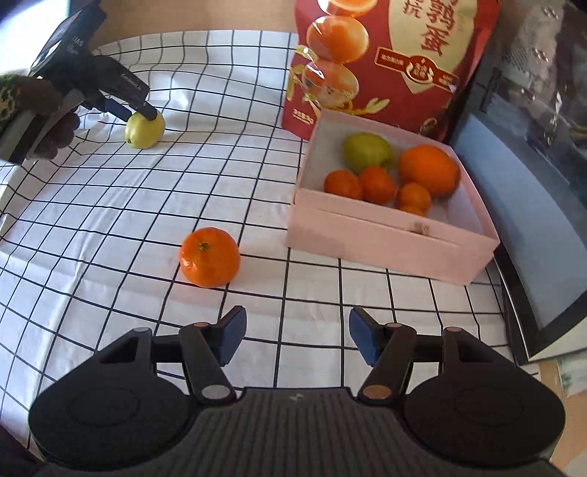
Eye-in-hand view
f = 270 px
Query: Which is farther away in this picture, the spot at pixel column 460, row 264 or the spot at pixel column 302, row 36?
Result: The spot at pixel column 302, row 36.
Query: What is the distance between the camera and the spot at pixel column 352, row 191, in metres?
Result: 0.273 m.
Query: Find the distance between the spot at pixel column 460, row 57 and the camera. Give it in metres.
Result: 0.242 m.
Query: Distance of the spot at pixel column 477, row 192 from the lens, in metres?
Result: 0.254 m.
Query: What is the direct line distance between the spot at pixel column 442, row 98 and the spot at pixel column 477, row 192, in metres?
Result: 0.141 m.
